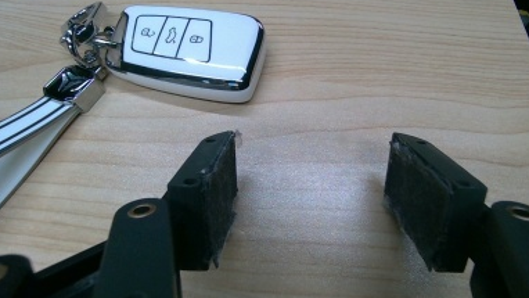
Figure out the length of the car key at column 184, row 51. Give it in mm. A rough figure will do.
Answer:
80 millimetres
